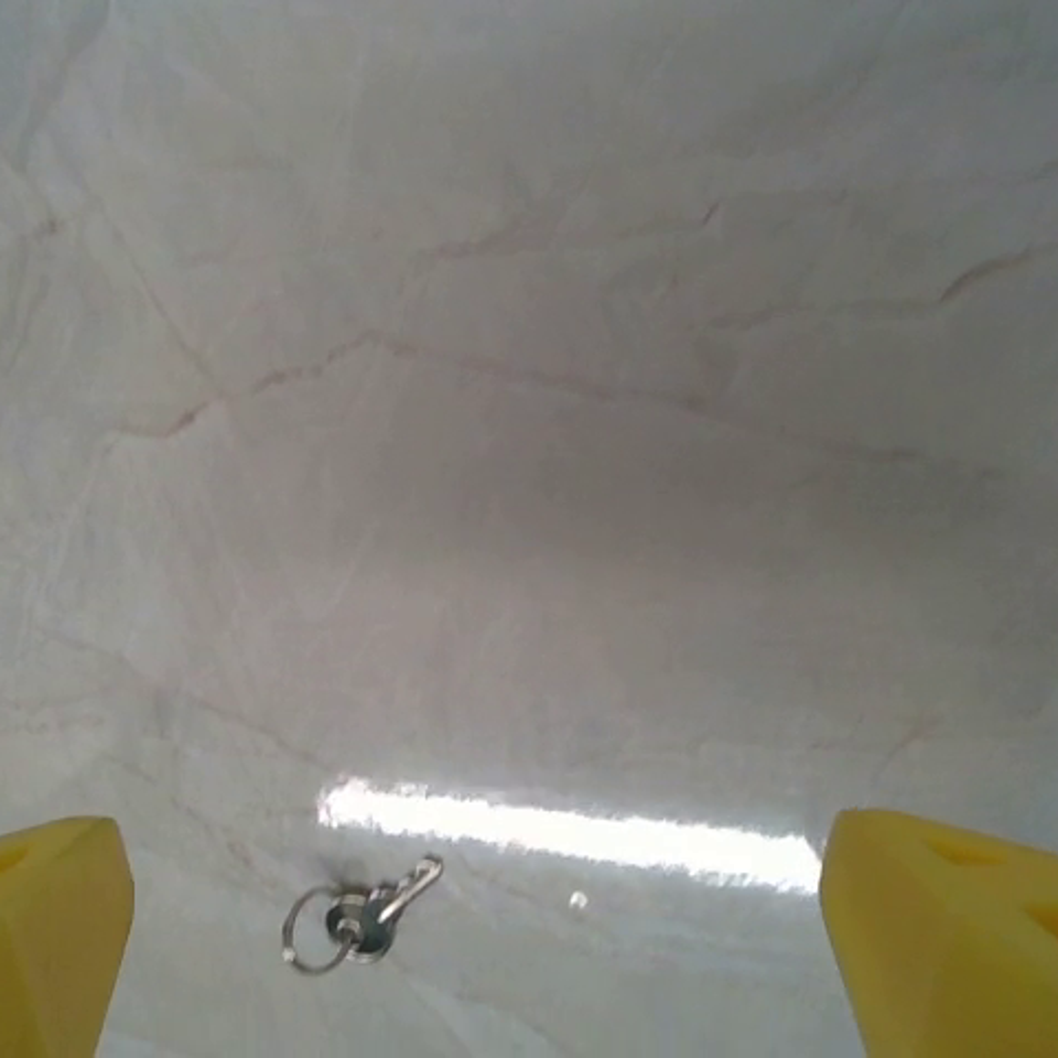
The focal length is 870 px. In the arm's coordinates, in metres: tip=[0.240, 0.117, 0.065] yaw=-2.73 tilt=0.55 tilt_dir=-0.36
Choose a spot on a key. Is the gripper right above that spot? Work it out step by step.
Key: at (360, 913)
Where the gripper would land: (609, 712)
Offset right in the image ≈ -0.051 m
Offset up in the image ≈ -0.047 m
Image right, in the arm's axes = (cos(yaw), sin(yaw)) = (cos(-2.73), sin(-2.73)) = (-0.916, -0.400)
Image up, in the arm's axes = (-sin(yaw), cos(yaw)) = (0.400, -0.916)
Move = offset right · image right + offset up · image up = -0.051 · (-0.916, -0.400) + (-0.047) · (0.400, -0.916) = (0.028, 0.063) m
Target = tip + move = (0.240, 0.117) + (0.028, 0.063) = (0.268, 0.180) m
Distance to move = √(0.028² + 0.063²) = 0.069 m
Lined up (within 0.02 m)? 0.069 ≥ 0.02, so no
